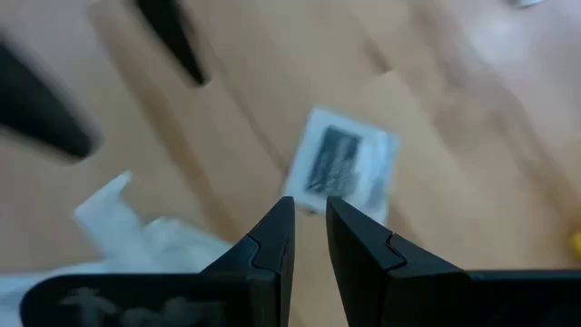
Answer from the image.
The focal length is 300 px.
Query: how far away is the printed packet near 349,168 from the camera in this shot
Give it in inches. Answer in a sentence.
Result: The range from the camera to the printed packet near 349,168 is 6.2 in.
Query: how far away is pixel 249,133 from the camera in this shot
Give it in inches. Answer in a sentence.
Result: The range from the camera to pixel 249,133 is 6.1 in.
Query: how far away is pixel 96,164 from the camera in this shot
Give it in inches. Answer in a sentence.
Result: The range from the camera to pixel 96,164 is 5.6 in.
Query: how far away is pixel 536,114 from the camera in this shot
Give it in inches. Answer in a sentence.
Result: The range from the camera to pixel 536,114 is 7.0 in.
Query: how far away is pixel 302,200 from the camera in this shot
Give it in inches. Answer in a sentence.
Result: The range from the camera to pixel 302,200 is 6.0 in.
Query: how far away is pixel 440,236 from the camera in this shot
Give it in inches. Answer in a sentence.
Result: The range from the camera to pixel 440,236 is 6.2 in.
